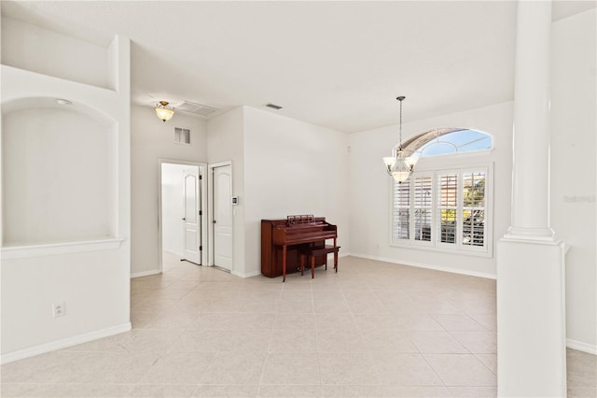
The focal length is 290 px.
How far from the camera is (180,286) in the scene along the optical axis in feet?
14.6

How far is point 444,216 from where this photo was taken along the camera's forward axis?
5473mm

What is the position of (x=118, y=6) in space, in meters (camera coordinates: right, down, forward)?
(-1.51, -1.62, 2.45)

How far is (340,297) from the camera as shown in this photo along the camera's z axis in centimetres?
396

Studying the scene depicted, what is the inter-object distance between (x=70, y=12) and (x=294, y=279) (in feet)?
13.8

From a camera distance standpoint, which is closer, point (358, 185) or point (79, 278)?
point (79, 278)

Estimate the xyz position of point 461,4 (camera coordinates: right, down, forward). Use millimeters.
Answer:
(1334, -1594, 2389)

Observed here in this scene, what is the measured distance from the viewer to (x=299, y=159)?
5.86 m

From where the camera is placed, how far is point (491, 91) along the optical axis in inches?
166

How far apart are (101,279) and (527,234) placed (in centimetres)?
354

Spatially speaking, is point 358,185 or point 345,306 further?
point 358,185

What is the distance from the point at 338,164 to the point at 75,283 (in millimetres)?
5252

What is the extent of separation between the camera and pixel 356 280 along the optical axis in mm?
4785

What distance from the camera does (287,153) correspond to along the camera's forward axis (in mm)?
5629

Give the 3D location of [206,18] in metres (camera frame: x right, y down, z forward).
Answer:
(-0.82, -1.61, 2.60)

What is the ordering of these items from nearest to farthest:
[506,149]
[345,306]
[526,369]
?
[526,369] → [345,306] → [506,149]

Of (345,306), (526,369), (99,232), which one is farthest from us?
(345,306)

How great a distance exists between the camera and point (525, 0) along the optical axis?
192 cm

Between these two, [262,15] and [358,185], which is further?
[358,185]

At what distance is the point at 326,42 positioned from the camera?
2.96 meters

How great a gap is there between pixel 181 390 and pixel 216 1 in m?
2.97

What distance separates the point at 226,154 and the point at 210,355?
11.8 feet

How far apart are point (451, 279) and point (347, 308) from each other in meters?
2.33
